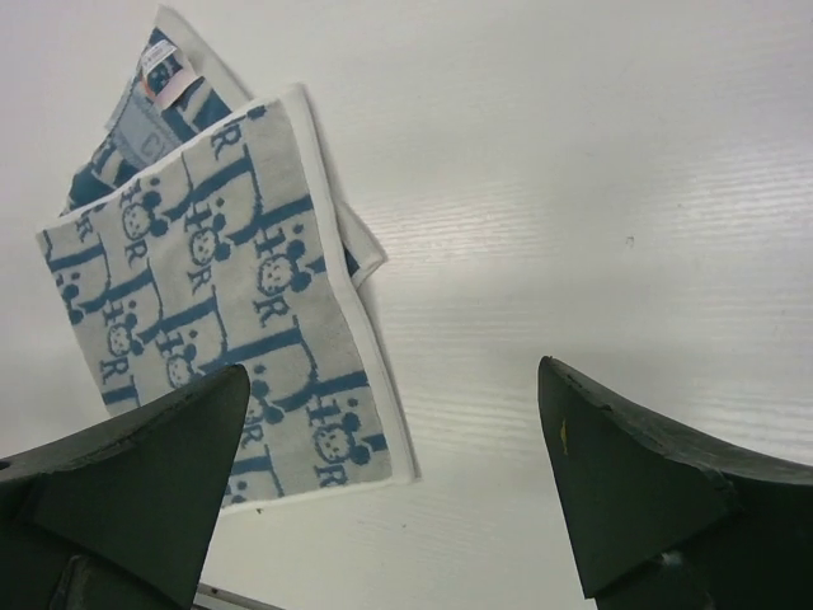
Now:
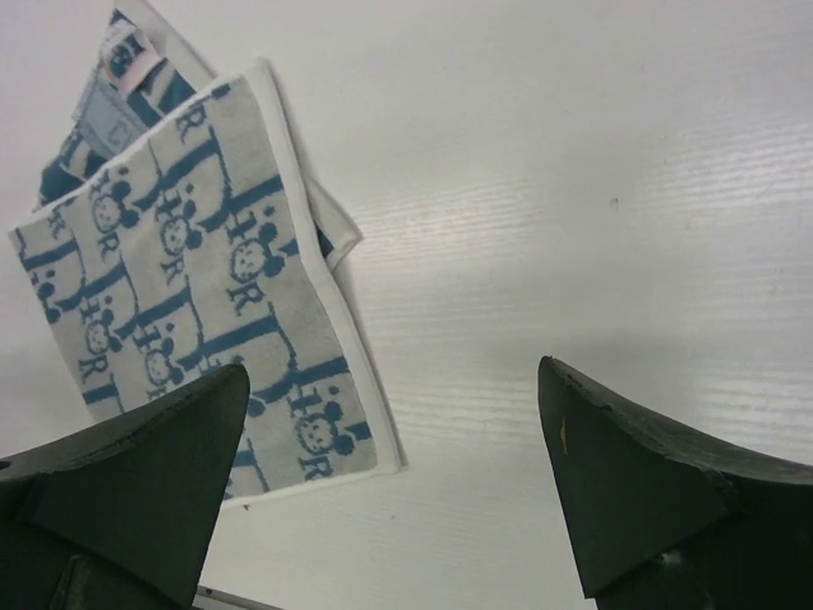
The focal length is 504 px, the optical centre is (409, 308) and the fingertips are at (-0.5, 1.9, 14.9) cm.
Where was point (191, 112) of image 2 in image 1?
[226, 130]
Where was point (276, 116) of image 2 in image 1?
[309, 140]
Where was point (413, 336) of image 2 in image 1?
[432, 353]
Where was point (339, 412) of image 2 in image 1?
[357, 423]
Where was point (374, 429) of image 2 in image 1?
[390, 441]
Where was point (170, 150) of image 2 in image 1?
[203, 165]
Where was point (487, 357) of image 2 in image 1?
[503, 377]
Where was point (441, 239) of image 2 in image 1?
[463, 264]
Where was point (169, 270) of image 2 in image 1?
[195, 279]
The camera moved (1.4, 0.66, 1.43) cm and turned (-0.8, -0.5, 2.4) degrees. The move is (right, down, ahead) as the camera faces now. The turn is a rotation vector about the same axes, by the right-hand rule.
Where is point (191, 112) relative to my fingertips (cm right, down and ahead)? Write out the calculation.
Match in image 1: (226, 130)
Lens distortion: small
Corrected for the turn = (226, 130) rotated by (0.8, 0.5, -2.4) degrees = (223, 130)
Shift in x = 223 - 191 = 32 px
Pixels from centre = 223 - 409 = -186 px
Depth = (focal length * move right - pixels from centre * move ahead) / shift = (504 * 1.4 - (-186) * 1.43) / 32 = (705.6 - (-265.98)) / 32 = 971.58 / 32 = 30.4 cm
Right of the camera ≈ -13.3 cm
Down from the camera ≈ -12.0 cm
From the fingertips = (right, down, depth) - fingertips = (-13.3, -12.0, 30.4) - (-0.5, 1.9, 14.9) = (-12.8, -13.9, 15.5) cm
Would closing now pinch that exact spot? no
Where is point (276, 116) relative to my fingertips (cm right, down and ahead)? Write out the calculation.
Match in image 1: (309, 140)
Lens distortion: small
Corrected for the turn = (309, 140) rotated by (0.8, 0.5, -2.4) degrees = (306, 137)
Shift in x = 306 - 276 = 30 px
Pixels from centre = 306 - 409 = -103 px
Depth = (focal length * move right - pixels from centre * move ahead) / shift = (504 * 1.4 - (-103) * 1.43) / 30 = (705.6 - (-147.29)) / 30 = 852.89 / 30 = 28.4 cm
Right of the camera = (x - centre x) * depth / focal length = (276 - 409) * 28.4 / 504 = -7.5 cm
Down from the camera = (y - centre y) * depth / focal length = (116 - 308) * 28.4 / 504 = -10.8 cm
From the fingertips = (right, down, depth) - fingertips = (-7.5, -10.8, 28.4) - (-0.5, 1.9, 14.9) = (-7.0, -12.7, 13.5) cm
Would closing now pinch that exact spot? no
